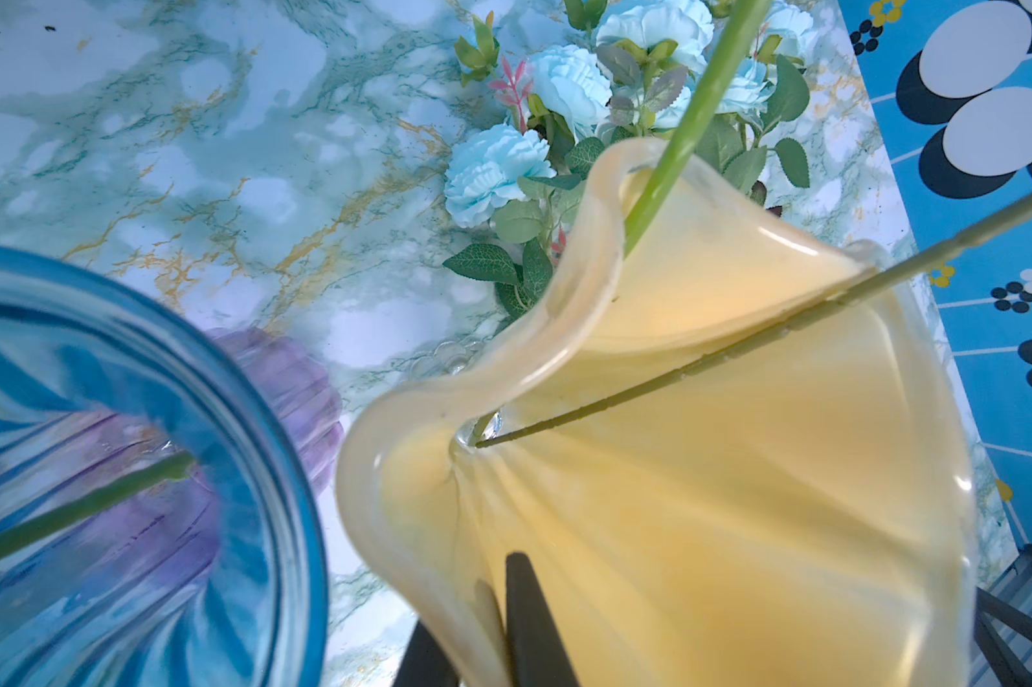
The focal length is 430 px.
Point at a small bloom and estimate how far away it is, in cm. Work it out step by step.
Pixel: (504, 154)
Endpoints: (446, 196), (545, 141)
Span in pixels = sqrt((545 - 446)^2 + (196 - 141)^2) = 113 px
True span: about 6.9 cm
Distance from the camera = focal length * true span / span in pixels = 430 * 6.9 / 113 = 26.3 cm
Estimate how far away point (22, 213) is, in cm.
23.2
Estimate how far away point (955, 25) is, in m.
0.442
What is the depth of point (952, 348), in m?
0.522
